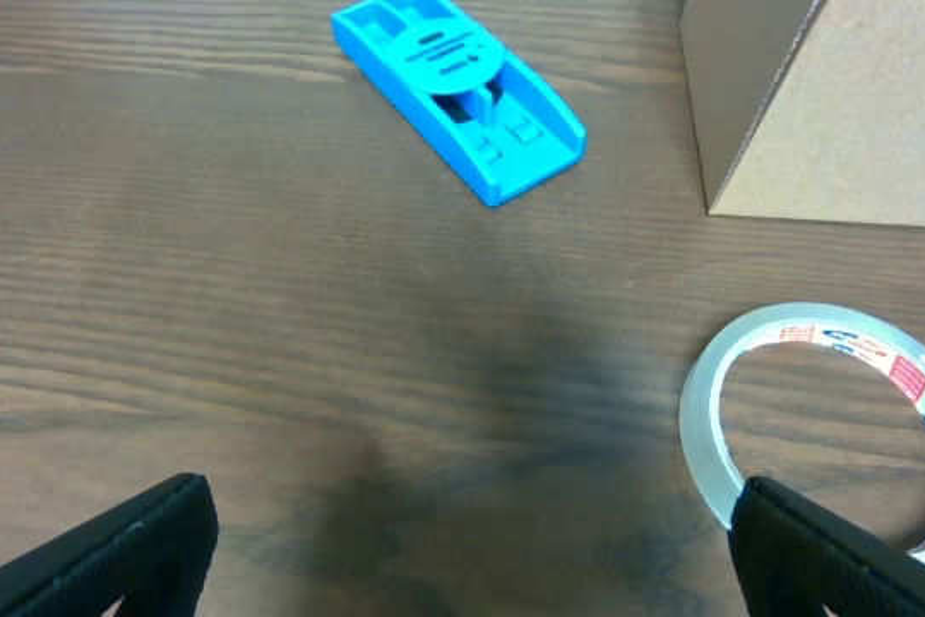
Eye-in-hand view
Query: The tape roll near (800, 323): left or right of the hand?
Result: right
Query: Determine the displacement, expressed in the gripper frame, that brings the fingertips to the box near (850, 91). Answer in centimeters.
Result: right: 12.0 cm, then up: 5.8 cm, then forward: 11.5 cm
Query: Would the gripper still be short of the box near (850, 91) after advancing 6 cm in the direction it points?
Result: yes
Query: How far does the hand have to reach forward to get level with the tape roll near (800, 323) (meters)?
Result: around 0.103 m
